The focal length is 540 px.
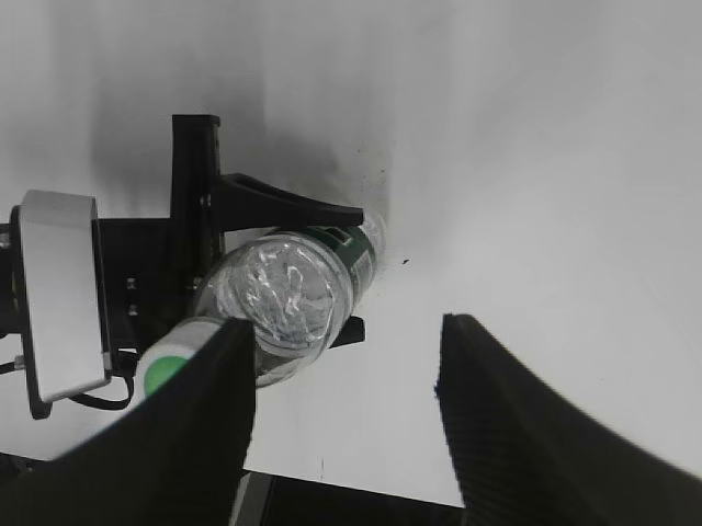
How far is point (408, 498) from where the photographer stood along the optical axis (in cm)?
37.7

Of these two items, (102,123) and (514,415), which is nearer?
(514,415)

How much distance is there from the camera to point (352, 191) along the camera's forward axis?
1.017 feet

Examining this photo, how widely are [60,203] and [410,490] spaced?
28.3cm

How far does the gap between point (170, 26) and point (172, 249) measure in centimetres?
14.5

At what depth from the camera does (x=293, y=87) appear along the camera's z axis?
0.989ft

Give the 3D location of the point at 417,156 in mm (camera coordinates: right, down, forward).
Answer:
(35, -48, 295)

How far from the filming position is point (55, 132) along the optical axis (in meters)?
0.348

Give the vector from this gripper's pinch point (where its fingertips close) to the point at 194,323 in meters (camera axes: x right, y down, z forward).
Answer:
(-0.050, 0.001, 0.054)

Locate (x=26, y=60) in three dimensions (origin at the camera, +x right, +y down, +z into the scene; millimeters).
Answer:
(-204, -114, 339)

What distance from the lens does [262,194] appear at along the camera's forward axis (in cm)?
24.8

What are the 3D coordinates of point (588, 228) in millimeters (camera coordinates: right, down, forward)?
(122, -8, 282)

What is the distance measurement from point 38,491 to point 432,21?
0.871 ft

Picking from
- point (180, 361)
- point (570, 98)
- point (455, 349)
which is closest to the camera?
point (455, 349)

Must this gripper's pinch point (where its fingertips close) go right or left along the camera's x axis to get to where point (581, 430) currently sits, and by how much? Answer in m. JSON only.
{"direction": "right", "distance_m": 0.033}

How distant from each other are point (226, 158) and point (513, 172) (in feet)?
0.546

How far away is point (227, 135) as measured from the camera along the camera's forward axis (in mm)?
320

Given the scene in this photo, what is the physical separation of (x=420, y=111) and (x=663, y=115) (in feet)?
0.380

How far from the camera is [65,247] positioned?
181 mm

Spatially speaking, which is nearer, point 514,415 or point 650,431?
point 514,415

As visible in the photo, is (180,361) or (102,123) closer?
(180,361)

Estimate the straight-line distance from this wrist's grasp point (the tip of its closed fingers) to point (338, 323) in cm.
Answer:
11.2

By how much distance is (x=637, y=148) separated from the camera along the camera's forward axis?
266 millimetres

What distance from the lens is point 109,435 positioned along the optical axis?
75 mm

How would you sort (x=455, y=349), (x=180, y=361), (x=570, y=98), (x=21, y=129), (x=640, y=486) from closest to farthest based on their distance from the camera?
(x=640, y=486) → (x=455, y=349) → (x=180, y=361) → (x=570, y=98) → (x=21, y=129)

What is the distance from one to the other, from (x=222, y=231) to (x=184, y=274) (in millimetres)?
25

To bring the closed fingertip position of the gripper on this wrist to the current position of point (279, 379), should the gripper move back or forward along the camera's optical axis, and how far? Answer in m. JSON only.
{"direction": "forward", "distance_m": 0.091}
